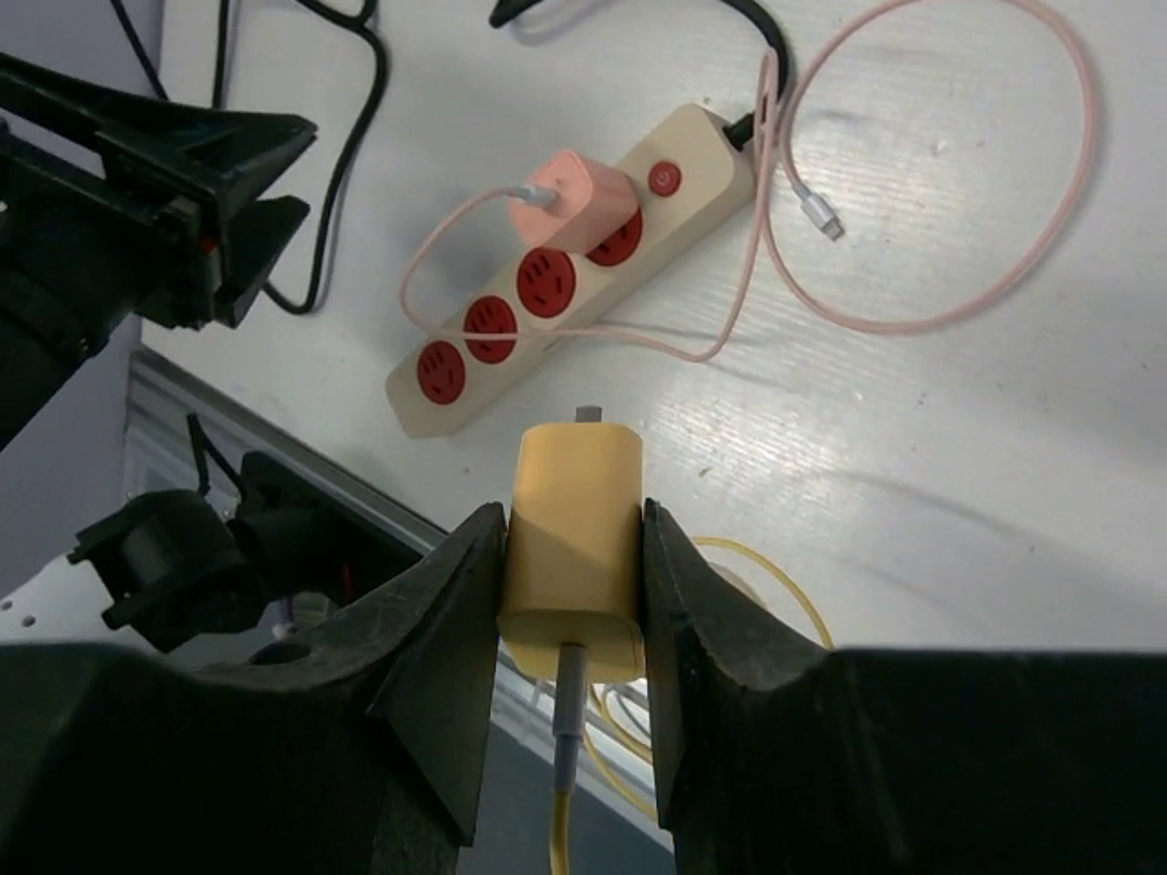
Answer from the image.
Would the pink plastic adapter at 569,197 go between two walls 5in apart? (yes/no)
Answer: Yes
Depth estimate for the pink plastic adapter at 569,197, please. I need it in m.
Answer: About 0.301m
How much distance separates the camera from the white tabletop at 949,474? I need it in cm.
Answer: About 30.4cm
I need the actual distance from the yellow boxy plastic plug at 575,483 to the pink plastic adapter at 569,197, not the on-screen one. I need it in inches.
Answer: About 7.6in
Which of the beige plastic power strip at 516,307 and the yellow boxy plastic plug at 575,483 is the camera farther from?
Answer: The beige plastic power strip
